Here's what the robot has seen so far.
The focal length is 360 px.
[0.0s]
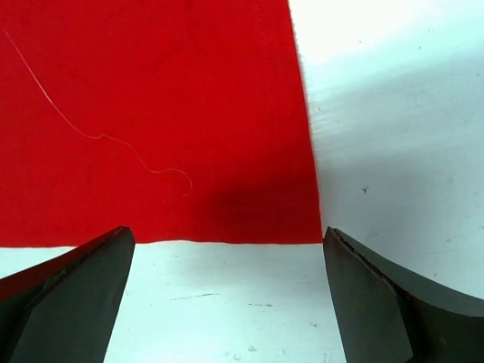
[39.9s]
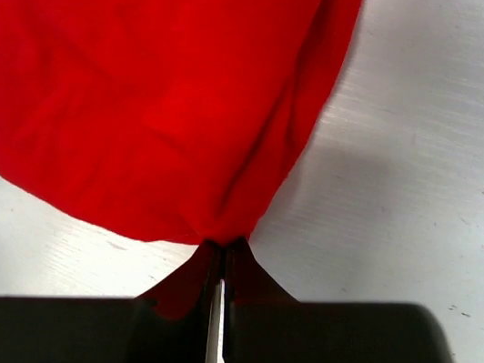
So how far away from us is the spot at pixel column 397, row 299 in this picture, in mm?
136
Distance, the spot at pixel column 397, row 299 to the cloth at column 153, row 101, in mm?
119
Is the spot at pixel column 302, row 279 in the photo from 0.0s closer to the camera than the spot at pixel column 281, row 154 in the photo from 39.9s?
no
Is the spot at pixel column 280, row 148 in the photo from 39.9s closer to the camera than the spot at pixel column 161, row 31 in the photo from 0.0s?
yes
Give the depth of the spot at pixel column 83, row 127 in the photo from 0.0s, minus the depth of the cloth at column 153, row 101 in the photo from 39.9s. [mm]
85
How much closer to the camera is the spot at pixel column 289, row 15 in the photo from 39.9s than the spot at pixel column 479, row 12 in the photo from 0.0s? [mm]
53
